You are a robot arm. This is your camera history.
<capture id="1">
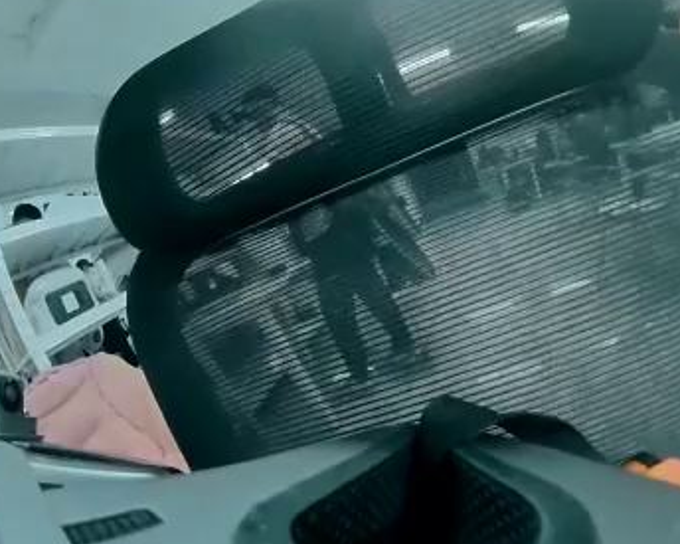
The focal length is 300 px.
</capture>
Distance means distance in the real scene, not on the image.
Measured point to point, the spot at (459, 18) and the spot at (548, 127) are 3.5 in apart.
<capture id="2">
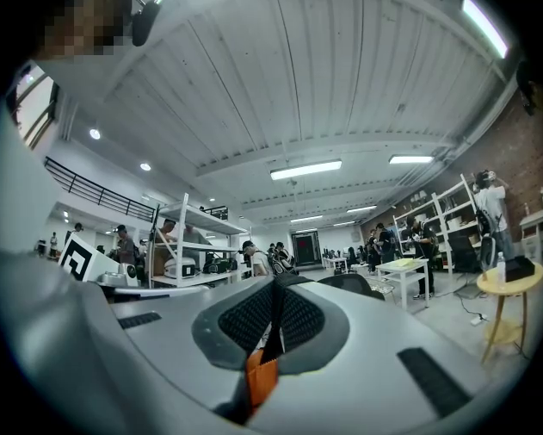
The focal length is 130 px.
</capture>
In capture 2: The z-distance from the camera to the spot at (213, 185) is 115.4 in.
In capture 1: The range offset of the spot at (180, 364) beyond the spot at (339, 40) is 2.9 in.
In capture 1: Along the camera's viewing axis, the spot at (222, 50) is 7.5 in out.
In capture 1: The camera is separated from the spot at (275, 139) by 8.0 in.
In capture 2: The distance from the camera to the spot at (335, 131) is 65.8 in.
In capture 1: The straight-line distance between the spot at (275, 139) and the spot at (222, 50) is 3.2 in.
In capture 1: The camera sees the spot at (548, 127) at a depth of 5.9 in.
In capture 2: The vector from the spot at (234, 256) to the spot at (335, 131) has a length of 133.8 in.
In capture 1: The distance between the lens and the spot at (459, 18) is 5.3 in.
